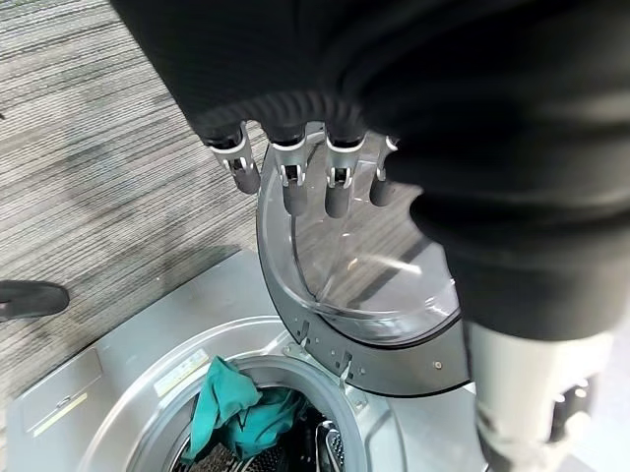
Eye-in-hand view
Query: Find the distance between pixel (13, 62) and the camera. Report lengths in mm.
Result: Its depth is about 386 mm.
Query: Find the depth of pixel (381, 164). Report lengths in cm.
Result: Roughly 11.3 cm.
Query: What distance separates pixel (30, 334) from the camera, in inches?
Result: Roughly 20.2 in from the viewpoint.
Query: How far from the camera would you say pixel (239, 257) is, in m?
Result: Around 0.641 m.
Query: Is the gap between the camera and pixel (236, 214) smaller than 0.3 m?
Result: nope
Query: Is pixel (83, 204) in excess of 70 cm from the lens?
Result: nope
